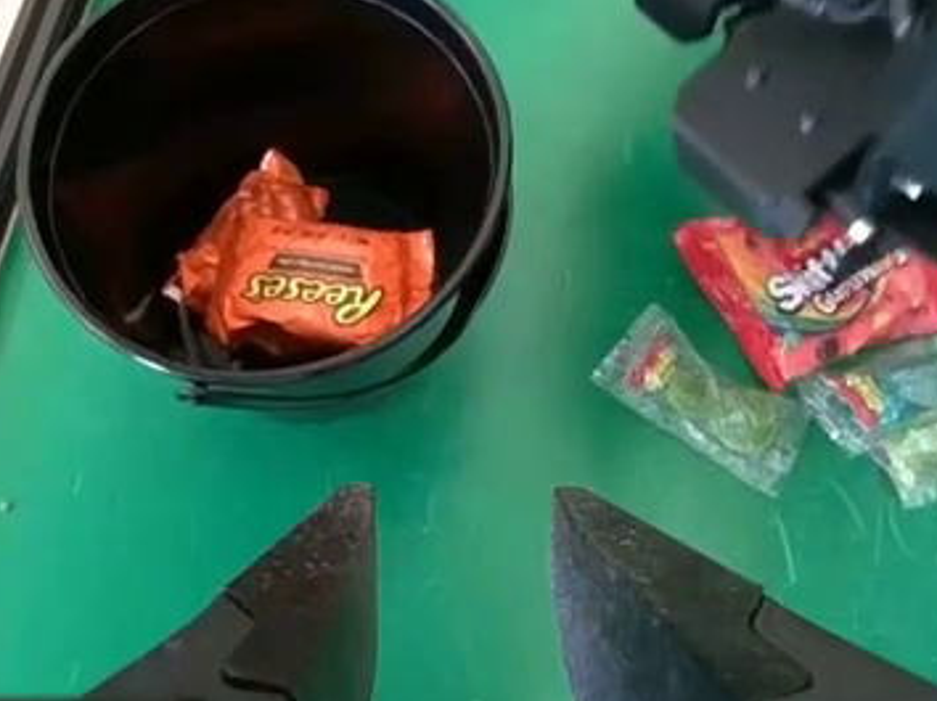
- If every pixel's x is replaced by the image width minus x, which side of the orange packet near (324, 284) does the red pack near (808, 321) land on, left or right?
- left
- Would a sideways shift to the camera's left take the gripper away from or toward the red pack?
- away from
